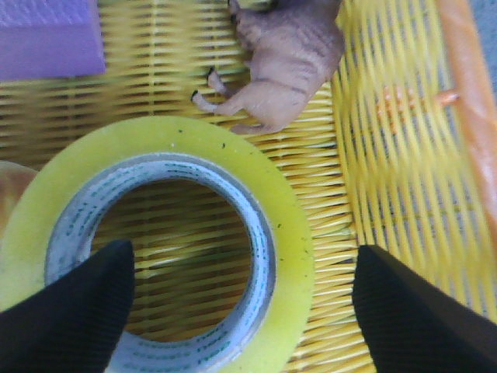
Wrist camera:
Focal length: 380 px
Is the gripper to the left of the yellow basket located at <388, 163> in the image? Format: JSON

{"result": true}

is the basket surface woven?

yes, it's woven

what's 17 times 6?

17 times 6 is 102.

What tool-frame translation puts the tip on the purple cube located at <49, 35>? In m, please. Format: JSON Use signs: + is right and down and forward.

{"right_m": -0.077, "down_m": -0.070, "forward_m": 0.056}

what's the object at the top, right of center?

a brown toy animal

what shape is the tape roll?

a round ring

